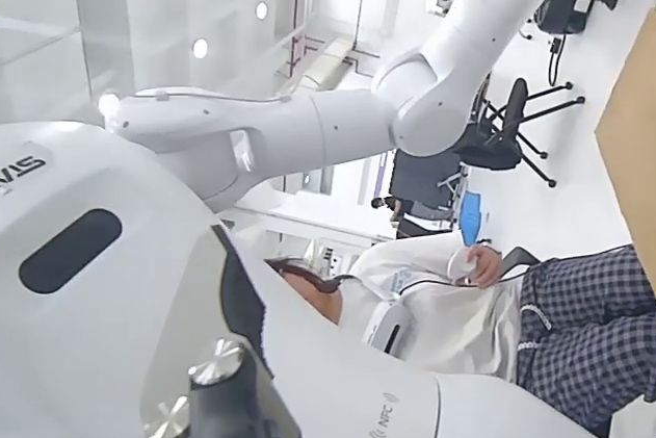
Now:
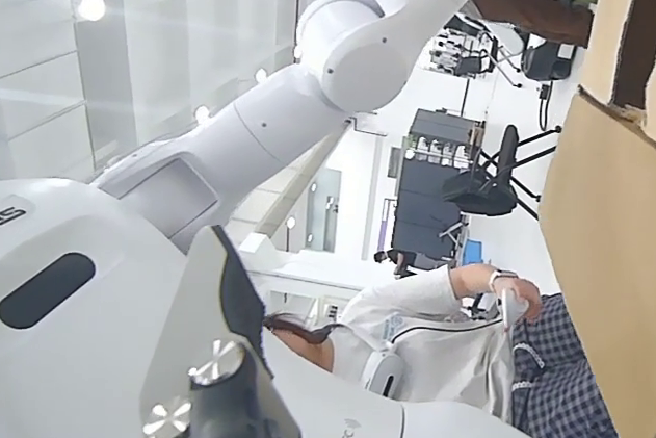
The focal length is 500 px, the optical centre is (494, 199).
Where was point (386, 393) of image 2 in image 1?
[392, 346]
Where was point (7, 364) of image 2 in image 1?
[29, 332]
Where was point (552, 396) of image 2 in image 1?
[559, 358]
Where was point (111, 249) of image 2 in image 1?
[138, 205]
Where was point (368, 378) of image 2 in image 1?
[373, 327]
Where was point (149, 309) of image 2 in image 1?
[179, 272]
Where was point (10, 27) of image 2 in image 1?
out of view
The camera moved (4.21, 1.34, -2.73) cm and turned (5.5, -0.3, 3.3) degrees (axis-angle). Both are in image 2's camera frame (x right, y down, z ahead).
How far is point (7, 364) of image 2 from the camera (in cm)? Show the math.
Match in image 1: (29, 332)
Lens distortion: too large to triangulate
Depth ≈ 27.4 cm
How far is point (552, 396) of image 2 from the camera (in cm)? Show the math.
Match in image 1: (559, 358)
Lens distortion: small
Corrected for the turn = (559, 358) rotated by (-5.5, 0.3, -3.3) degrees = (575, 408)
Disparity in x = 575 − 552 = 23 px
Pixels from centre = 575 − 494 = 81 px
Depth = (focal length × move right − pixels from centre × move ahead) / disparity = (500 × 4.21 − 81 × (-2.73)) / 23 = (2105 − (-221.13)) / 23 = 2326.13 / 23 = 101.1 cm
